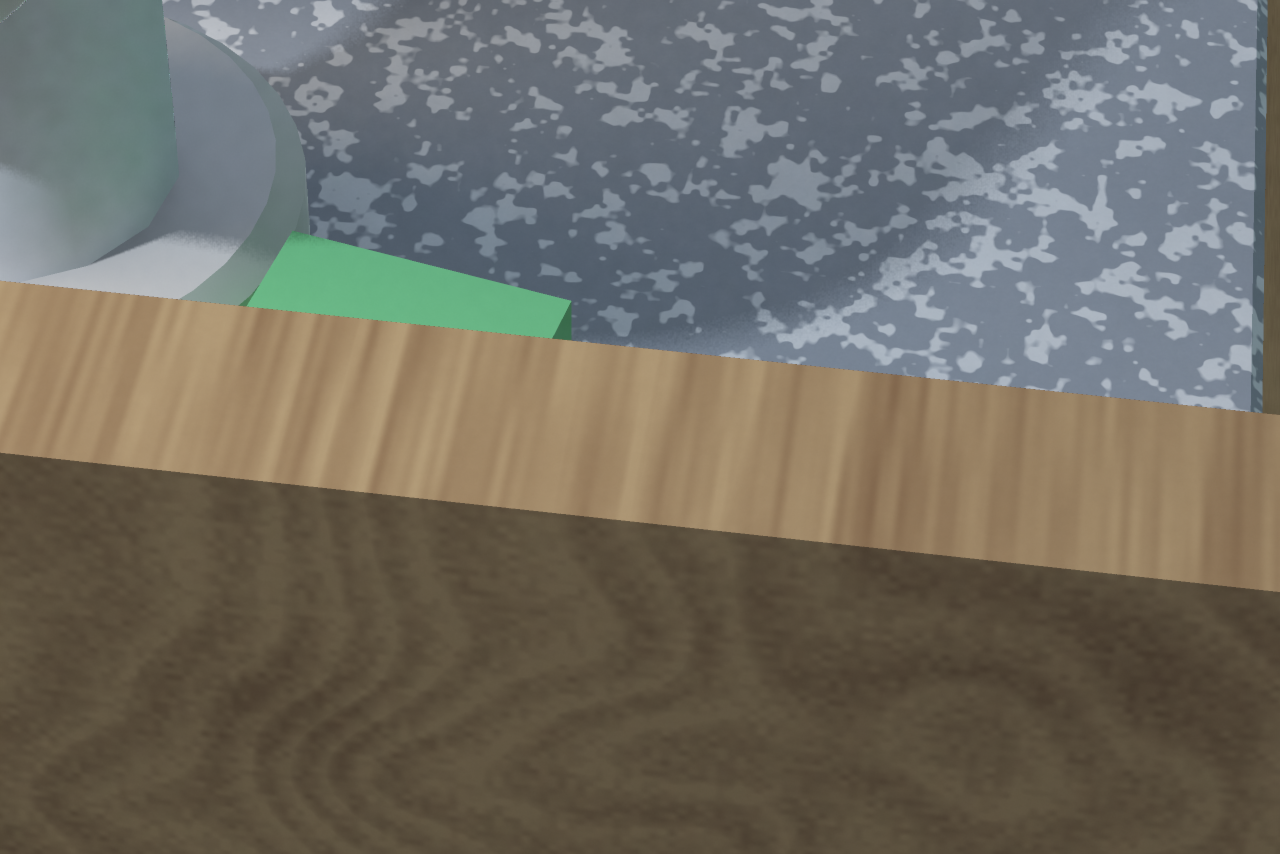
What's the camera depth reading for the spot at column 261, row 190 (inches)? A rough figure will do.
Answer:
Maybe 20 in.
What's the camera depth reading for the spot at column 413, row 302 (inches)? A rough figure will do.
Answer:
Maybe 19 in.
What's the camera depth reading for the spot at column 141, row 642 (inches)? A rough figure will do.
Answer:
Maybe 12 in.
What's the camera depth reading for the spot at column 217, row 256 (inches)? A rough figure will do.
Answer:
Maybe 19 in.
